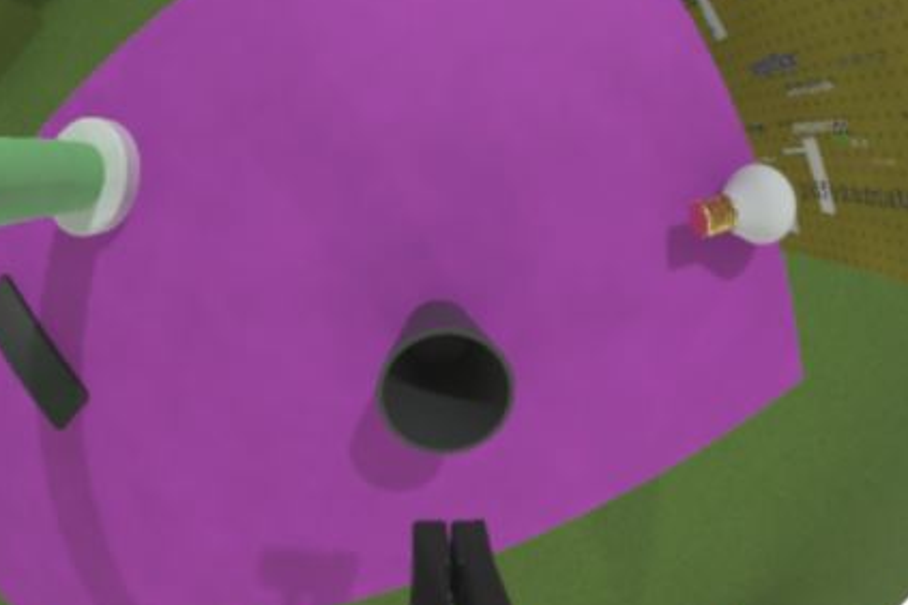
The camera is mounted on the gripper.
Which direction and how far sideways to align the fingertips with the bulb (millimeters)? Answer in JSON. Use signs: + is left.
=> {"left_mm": -210}
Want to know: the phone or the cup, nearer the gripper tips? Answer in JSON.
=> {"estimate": "cup"}
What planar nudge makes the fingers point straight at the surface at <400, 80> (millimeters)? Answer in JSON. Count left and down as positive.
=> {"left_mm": 15, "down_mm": -167}
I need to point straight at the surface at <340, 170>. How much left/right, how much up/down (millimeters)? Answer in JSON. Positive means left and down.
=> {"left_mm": 53, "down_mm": -108}
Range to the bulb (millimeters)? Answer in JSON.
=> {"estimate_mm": 225}
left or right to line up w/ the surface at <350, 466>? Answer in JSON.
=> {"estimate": "left"}
